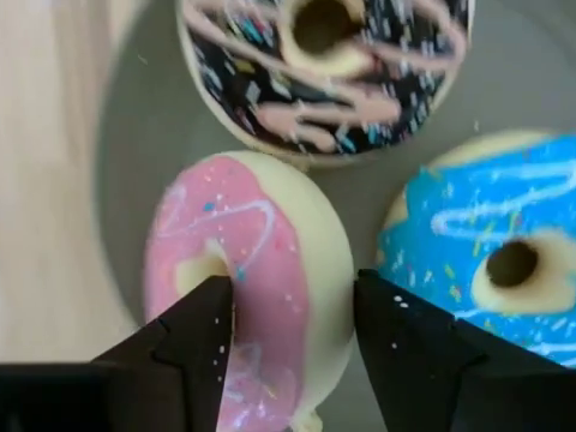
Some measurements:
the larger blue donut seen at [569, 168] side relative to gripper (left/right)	right
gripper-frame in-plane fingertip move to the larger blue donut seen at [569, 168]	right: 7.6 cm and up: 3.1 cm
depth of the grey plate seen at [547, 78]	12.3 cm
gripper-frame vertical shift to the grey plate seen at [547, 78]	up: 5.4 cm
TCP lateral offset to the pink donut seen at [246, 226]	left: 1.3 cm
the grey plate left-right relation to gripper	right
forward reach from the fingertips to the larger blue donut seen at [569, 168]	0.8 cm
